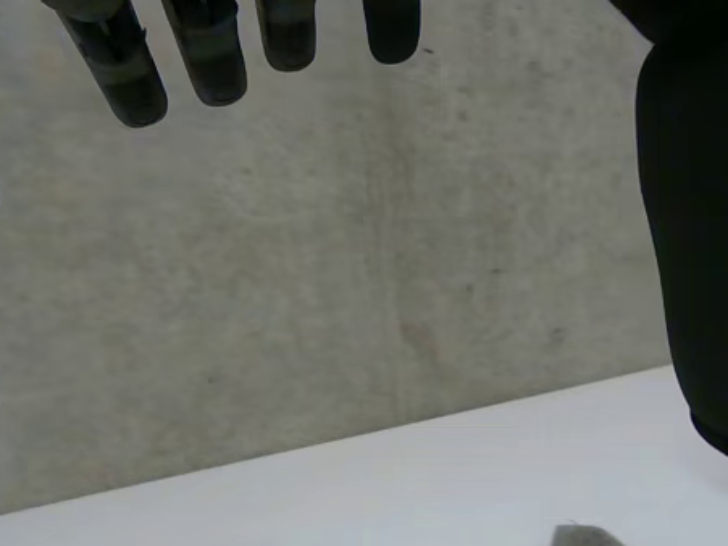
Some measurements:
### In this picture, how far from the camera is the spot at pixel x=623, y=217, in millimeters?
approx. 782 millimeters

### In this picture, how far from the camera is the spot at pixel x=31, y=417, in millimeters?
approx. 672 millimeters

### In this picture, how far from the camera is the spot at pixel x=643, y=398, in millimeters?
approx. 732 millimeters

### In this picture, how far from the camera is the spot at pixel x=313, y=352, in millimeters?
approx. 725 millimeters

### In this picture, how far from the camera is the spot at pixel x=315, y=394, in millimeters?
approx. 733 millimeters

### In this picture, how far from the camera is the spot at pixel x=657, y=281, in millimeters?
approx. 806 millimeters

